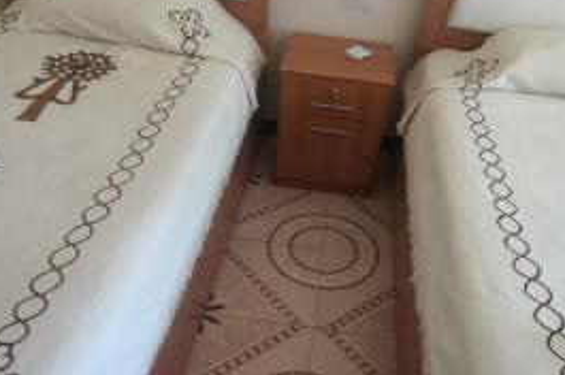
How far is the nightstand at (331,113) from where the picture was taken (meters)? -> 2.28
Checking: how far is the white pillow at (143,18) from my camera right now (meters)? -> 2.07
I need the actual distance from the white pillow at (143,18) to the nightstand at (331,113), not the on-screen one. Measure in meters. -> 0.67
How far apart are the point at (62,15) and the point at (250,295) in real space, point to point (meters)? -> 1.06
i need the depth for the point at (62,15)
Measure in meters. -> 2.11
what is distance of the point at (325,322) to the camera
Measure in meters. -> 2.03
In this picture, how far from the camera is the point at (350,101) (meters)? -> 2.24
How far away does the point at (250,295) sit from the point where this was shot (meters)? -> 2.09
